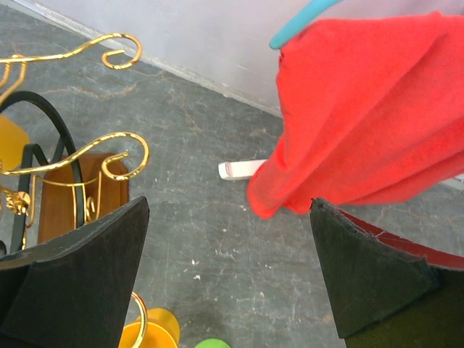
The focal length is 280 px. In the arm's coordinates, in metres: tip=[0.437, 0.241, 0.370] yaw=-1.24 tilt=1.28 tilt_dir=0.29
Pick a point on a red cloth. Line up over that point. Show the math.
Red cloth: at (371, 90)
Spot straight below the gripper: (200, 265)
Error right in the picture ~ 0.115 m
Error up in the picture ~ 0.105 m
Picture right, in the arm's axes = (cos(yaw), sin(yaw)) = (cos(-1.24), sin(-1.24)) = (0.325, -0.946)
Picture up, in the arm's axes = (-sin(yaw), cos(yaw)) = (0.946, 0.325)
Move = error right * picture right + error up * picture up = 0.115 * (0.325, -0.946) + 0.105 * (0.946, 0.325) = (0.137, -0.075) m
Target = tip + move = (0.437, 0.241) + (0.137, -0.075) = (0.574, 0.166) m
Length of the move = sqrt(0.137**2 + (-0.075)**2) = 0.156 m
Lined up before moving (within 0.02 m)? 0.156 >= 0.02, so no
